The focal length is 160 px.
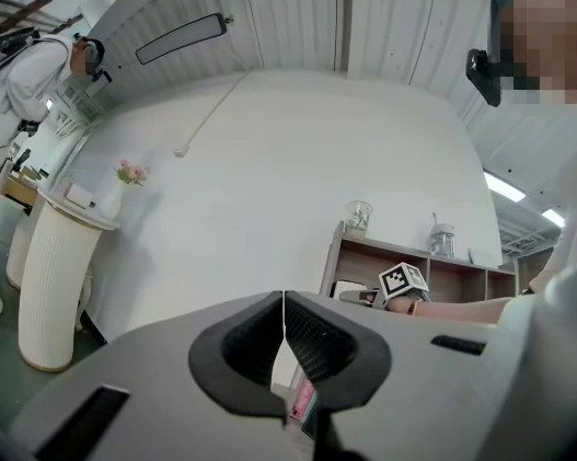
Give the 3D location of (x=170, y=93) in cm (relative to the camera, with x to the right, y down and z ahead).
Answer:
(-143.0, -162.2, 132.3)

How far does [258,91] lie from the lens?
105.0 centimetres

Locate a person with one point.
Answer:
(21, 88)

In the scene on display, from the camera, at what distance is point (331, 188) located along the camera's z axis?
0.711 m

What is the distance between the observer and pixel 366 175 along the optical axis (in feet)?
2.349

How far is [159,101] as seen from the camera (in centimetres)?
129.8

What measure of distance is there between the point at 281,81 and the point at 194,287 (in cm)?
160.9

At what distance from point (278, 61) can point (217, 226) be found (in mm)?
1690

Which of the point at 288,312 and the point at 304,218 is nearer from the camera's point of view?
the point at 288,312

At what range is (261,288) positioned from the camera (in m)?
0.610

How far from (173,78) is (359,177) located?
2592mm

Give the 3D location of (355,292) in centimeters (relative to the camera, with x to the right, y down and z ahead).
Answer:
(16.7, 15.8, 39.3)

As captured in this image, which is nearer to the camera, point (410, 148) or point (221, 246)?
point (221, 246)

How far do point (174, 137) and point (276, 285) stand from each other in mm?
1266

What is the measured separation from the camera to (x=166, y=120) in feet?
3.564

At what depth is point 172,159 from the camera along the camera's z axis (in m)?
0.896

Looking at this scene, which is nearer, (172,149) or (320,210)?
(320,210)

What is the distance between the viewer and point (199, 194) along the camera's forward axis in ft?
2.544
